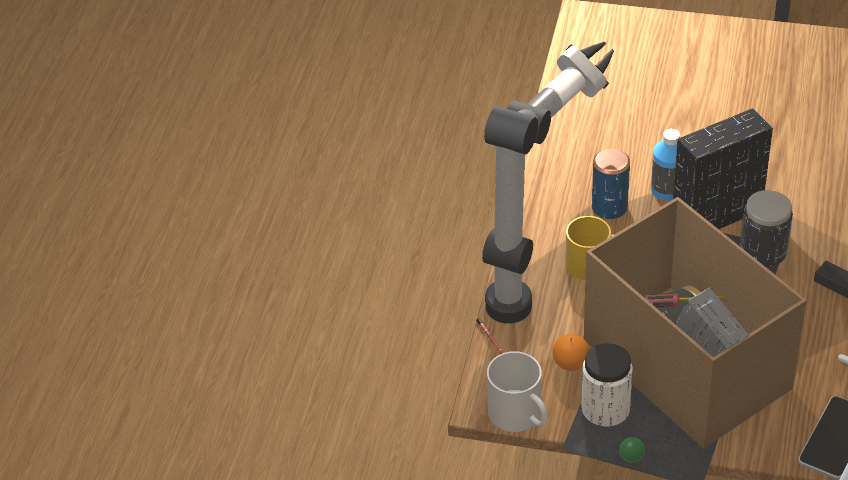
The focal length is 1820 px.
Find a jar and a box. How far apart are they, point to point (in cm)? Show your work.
Jar: at (606, 384), depth ≈ 291.4 cm
Box: at (710, 323), depth ≈ 282.8 cm
Gap across the image ≈ 18.3 cm
Depth gap = 291.4 − 282.8 = 8.6 cm
Distance = √(gap across the image² + depth gap²) = √(18.3² + 8.6²) = 20.2 cm
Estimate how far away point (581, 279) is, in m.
3.225
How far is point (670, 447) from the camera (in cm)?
295.9
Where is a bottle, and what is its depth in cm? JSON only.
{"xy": [664, 165], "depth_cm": 329.3}
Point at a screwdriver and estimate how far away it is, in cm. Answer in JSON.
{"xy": [669, 299], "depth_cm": 302.9}
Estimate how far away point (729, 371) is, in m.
2.850
